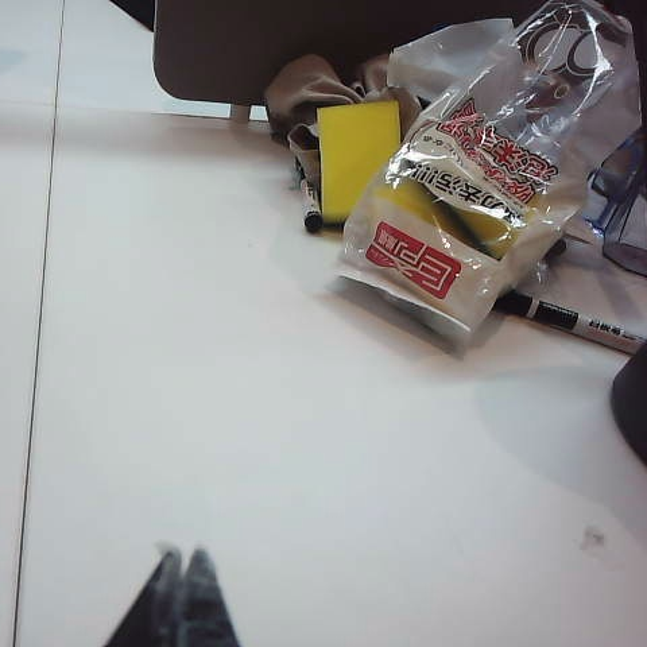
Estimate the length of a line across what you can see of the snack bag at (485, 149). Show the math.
True span ≈ 13.0 cm
Edge pixels: (429, 107), (572, 215)
Span in the image = √((572 − 429)² + (215 − 107)²) = 179 px
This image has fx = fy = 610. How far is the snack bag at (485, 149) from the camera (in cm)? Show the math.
Depth = focal length × true span ÷ span in the image = 610 × 13.0 ÷ 179 = 44.3 cm
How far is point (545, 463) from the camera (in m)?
0.348
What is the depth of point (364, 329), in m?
0.425
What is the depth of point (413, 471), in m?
0.329
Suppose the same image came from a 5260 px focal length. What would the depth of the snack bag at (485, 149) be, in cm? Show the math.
Depth = focal length × true span ÷ span in the image = 5260 × 13.0 ÷ 179 = 382.0 cm
